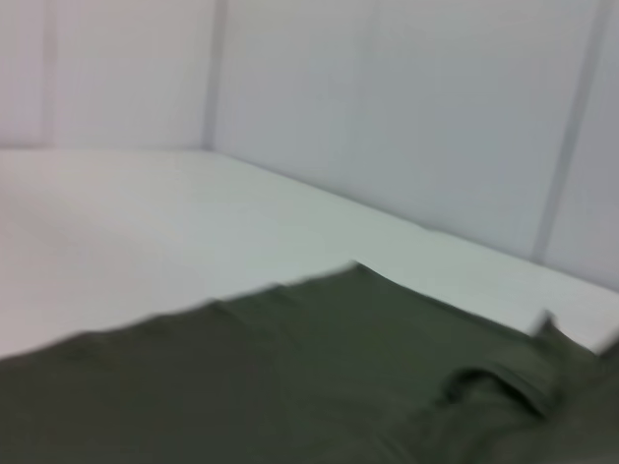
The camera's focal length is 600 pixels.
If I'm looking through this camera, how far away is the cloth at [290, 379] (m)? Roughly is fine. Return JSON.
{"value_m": 0.47}
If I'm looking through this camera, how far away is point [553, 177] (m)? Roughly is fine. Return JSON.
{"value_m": 0.94}
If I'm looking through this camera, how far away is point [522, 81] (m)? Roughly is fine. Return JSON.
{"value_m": 0.95}
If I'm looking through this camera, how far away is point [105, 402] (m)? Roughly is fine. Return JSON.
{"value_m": 0.39}
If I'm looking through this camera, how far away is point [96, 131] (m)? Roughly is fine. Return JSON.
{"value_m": 1.17}
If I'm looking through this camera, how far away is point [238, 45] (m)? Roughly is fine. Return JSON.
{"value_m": 1.31}
